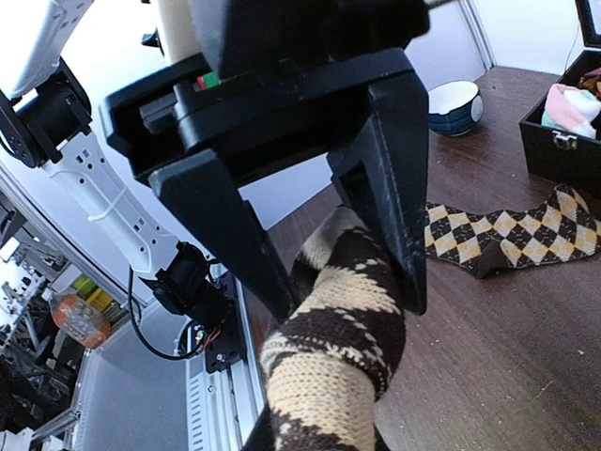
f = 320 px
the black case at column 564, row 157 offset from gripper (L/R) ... 28.4cm right
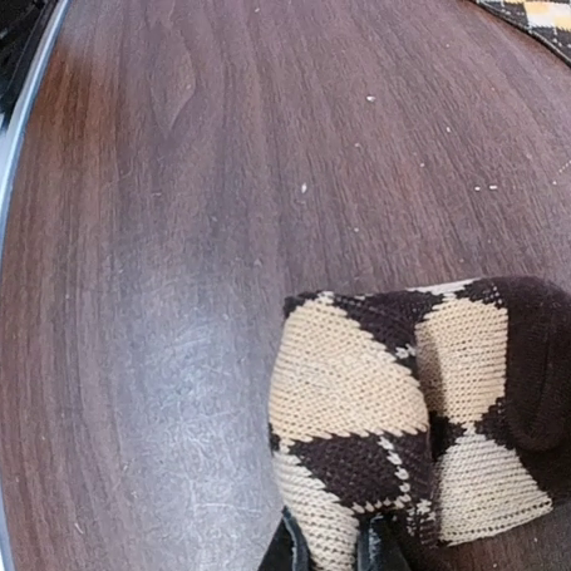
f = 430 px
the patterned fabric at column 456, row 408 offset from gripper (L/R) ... 3.0cm right
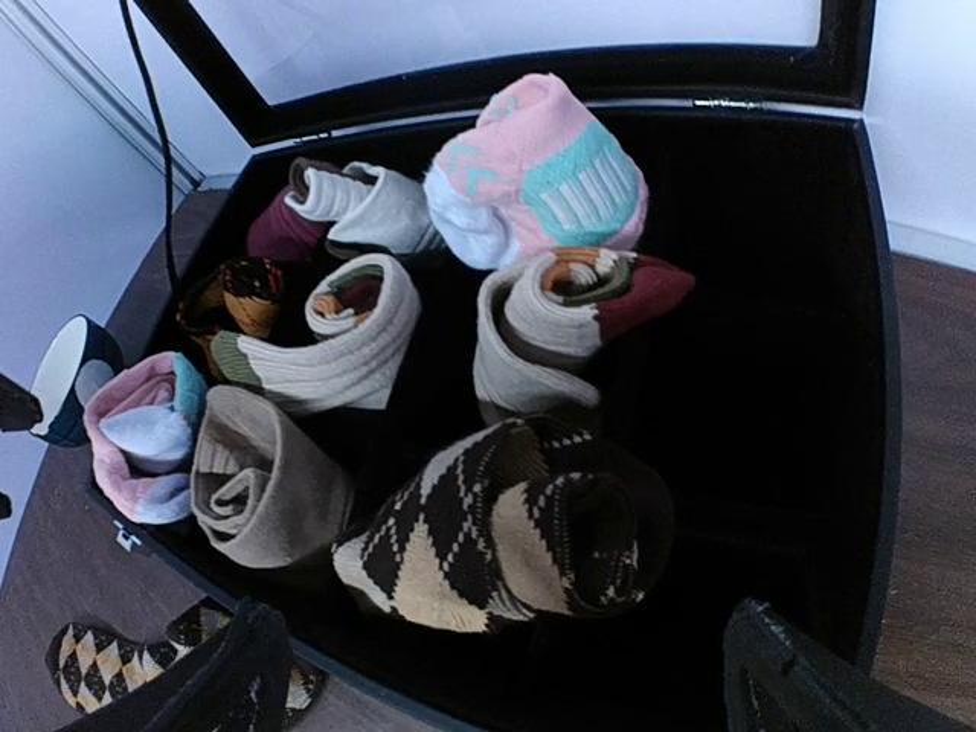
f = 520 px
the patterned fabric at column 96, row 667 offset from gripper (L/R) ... 28.2cm left
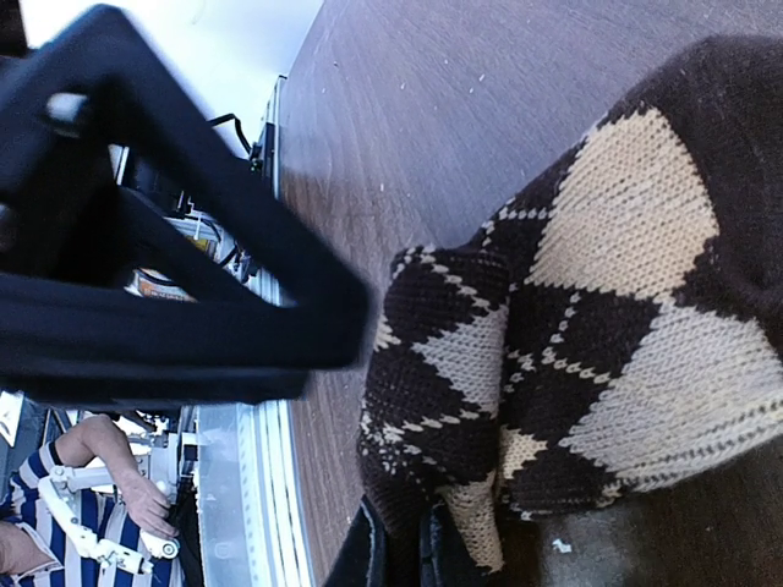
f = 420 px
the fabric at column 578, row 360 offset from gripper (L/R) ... 3.1cm right
